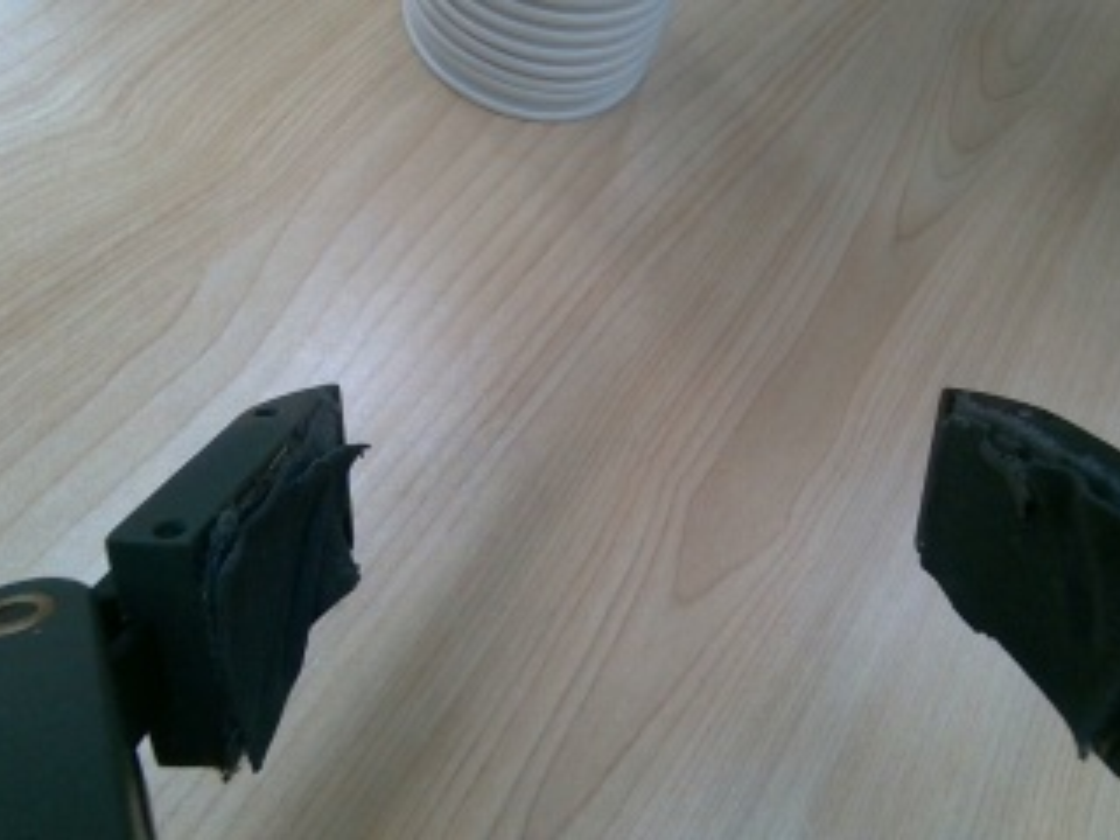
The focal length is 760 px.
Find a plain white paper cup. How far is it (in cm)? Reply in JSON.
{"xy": [547, 61], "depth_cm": 19.0}
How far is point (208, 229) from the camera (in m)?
0.177
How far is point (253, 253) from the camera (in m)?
0.177
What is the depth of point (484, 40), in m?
0.187
